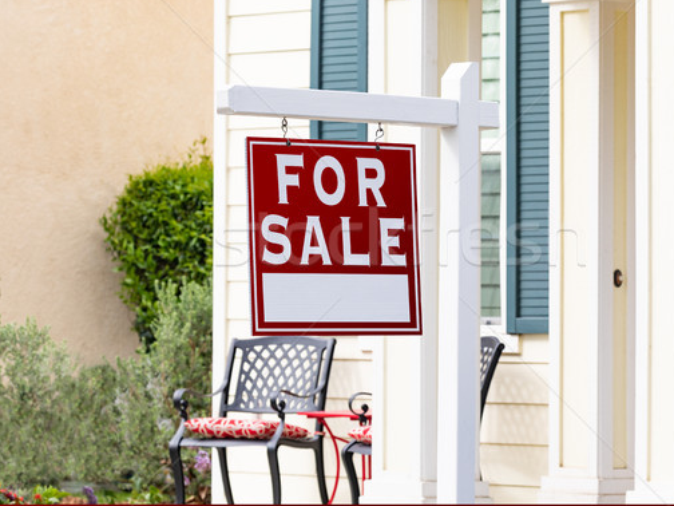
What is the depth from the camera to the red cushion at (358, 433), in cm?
1146.9
